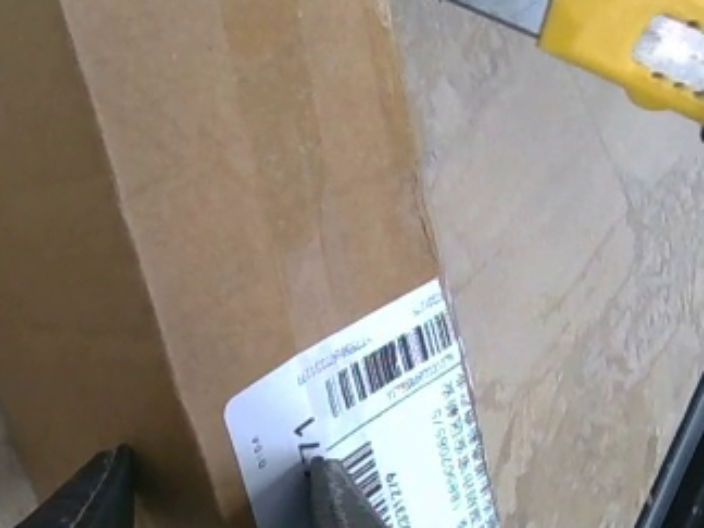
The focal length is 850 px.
Question: Looking at the image, how far left or right of the fingertips is the barcode label seen at column 407, row 350?
[A] left by 3.6 centimetres [B] right by 3.6 centimetres
Answer: B

Question: aligned with the brown box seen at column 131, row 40 within 2.8 centimetres?
[A] No [B] Yes
Answer: A

Question: Current distance from fingertips to the yellow utility knife?
[A] 11.5 centimetres [B] 7.1 centimetres [C] 30.1 centimetres [D] 18.6 centimetres
Answer: A

Question: Is the barcode label seen at column 407, row 350 beyond where the jaws end up after a 1 centimetre advance along their pointing direction?
[A] Yes [B] No
Answer: A

Question: Say the depth of the brown box.
[A] 6.8 centimetres [B] 11.9 centimetres
Answer: B

